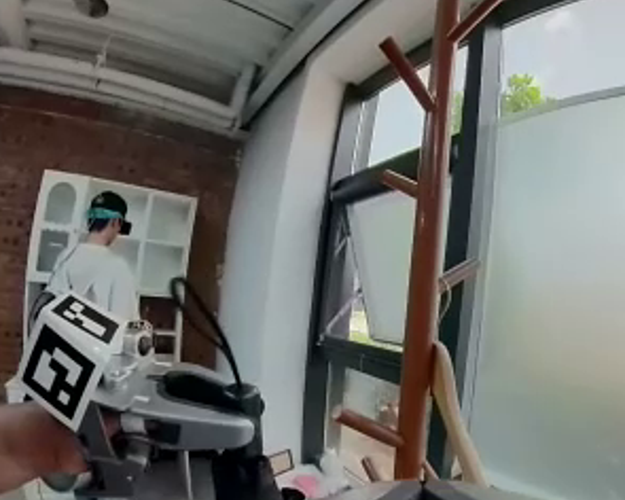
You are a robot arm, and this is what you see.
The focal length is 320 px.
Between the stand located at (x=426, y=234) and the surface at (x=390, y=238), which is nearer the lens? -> The stand located at (x=426, y=234)
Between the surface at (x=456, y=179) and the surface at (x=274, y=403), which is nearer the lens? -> The surface at (x=456, y=179)
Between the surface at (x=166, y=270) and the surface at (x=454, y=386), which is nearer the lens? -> The surface at (x=454, y=386)
